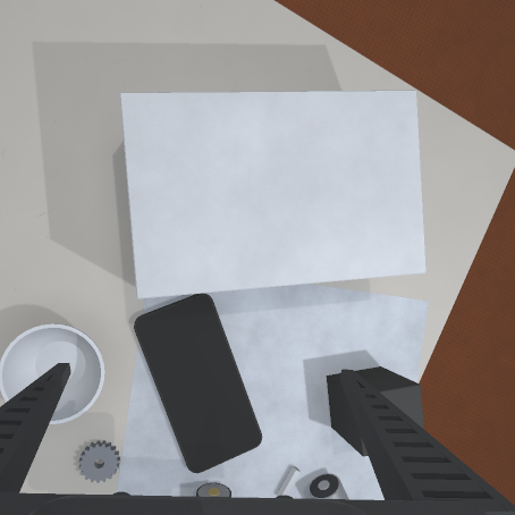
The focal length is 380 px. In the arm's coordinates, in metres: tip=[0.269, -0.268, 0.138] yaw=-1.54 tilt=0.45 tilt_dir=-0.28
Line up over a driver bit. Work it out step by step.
Driver bit: pixel (288, 481)
Spot straight below the gripper: (173, 305)
Error right in the picture ≈ 0.117 m
Error up in the picture ≈ -0.173 m
Picture right, in the arm's axes = (cos(yaw), sin(yaw)) = (cos(-1.54), sin(-1.54)) = (0.031, -1.000)
Picture up, in the arm's axes = (-sin(yaw), cos(yaw)) = (1.000, 0.031)
Move = error right * picture right + error up * picture up = 0.117 * (0.031, -1.000) + (-0.173) * (1.000, 0.031) = (-0.169, -0.122) m
Goal = tip + move = (0.269, -0.268) + (-0.169, -0.122) = (0.100, -0.390) m
Distance to move = sqrt((-0.169)^2 + (-0.122)^2) = 0.208 m
Already lined up (within 0.02 m)? 0.208 >= 0.02, so no
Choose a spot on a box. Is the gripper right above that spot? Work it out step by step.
Box: pixel (271, 188)
Spot straight below the gripper: (173, 305)
Error right in the picture ≈ 0.065 m
Error up in the picture ≈ 0.096 m
Picture right, in the arm's axes = (cos(yaw), sin(yaw)) = (cos(-1.54), sin(-1.54)) = (0.031, -1.000)
Picture up, in the arm's axes = (-sin(yaw), cos(yaw)) = (1.000, 0.031)
Move = error right * picture right + error up * picture up = 0.065 * (0.031, -1.000) + 0.096 * (1.000, 0.031) = (0.098, -0.062) m
Goal = tip + move = (0.269, -0.268) + (0.098, -0.062) = (0.367, -0.330) m
Distance to move = sqrt(0.098^2 + (-0.062)^2) = 0.116 m
Lined up (within 0.02 m)? 0.116 >= 0.02, so no
